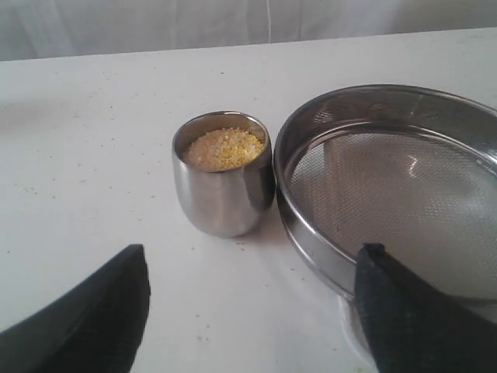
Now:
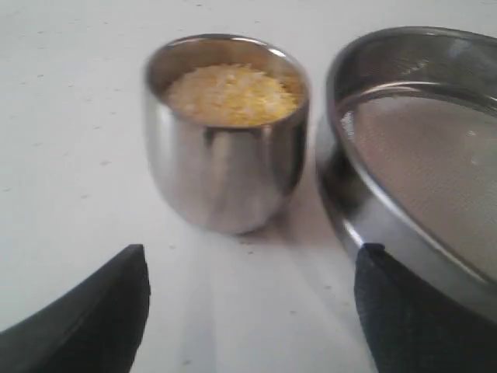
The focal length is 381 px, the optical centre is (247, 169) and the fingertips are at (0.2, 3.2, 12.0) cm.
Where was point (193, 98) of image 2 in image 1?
[202, 153]
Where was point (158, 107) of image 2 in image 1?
[179, 162]
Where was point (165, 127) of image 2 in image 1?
[184, 173]
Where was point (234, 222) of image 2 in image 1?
[228, 230]
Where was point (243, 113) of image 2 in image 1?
[231, 159]
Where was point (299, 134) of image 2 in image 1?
[264, 171]
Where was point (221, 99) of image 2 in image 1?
[219, 152]
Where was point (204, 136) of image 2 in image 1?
[205, 177]
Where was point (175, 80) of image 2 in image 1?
[193, 141]
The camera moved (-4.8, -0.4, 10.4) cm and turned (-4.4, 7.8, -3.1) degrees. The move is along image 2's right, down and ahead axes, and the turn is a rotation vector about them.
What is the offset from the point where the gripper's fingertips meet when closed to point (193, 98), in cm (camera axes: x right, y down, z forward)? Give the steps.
Match in image 1: (202, 153)
Lens distortion: small
Without the rotation = (202, 153) rotated by (4.4, -7.8, 3.1) degrees = (150, 119)
Shift in x = 150 - 193 = -43 px
Pixels from centre = 150 - 247 = -97 px
Depth = (focal length * move right - pixels from centre * move ahead) / shift = (381 * (-4.8) - (-97) * 10.4) / (-43) = (-1828.8 - (-1008.8)) / (-43) = -820 / (-43) = 19.1 cm
Right of the camera = (x - centre x) * depth / focal length = (193 - 247) * 19.1 / 381 = -2.7 cm
Down from the camera = (y - centre y) * depth / focal length = (98 - 169) * 19.1 / 381 = -3.6 cm
Offset = (right, down, depth) - fingertips = (-2.7, -3.6, 19.1) - (0.2, 3.2, 12.0) = (-2.9, -6.8, 7.1) cm
Would the fingertips close on that exact spot? no
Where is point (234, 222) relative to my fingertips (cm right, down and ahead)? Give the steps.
Match in image 1: (228, 230)
Lens distortion: small
Without the rotation = (228, 230) rotated by (4.4, -7.8, 3.1) degrees = (173, 199)
Shift in x = 173 - 234 = -61 px
Pixels from centre = 173 - 247 = -74 px
Depth = (focal length * move right - pixels from centre * move ahead) / shift = (381 * (-4.8) - (-74) * 10.4) / (-61) = (-1828.8 - (-769.6)) / (-61) = -1059.2 / (-61) = 17.4 cm
Right of the camera = (x - centre x) * depth / focal length = (234 - 247) * 17.4 / 381 = -0.6 cm
Down from the camera = (y - centre y) * depth / focal length = (222 - 169) * 17.4 / 381 = 2.4 cm
Offset = (right, down, depth) - fingertips = (-0.6, 2.4, 17.4) - (0.2, 3.2, 12.0) = (-0.8, -0.8, 5.4) cm
Would the fingertips close on that exact spot? no
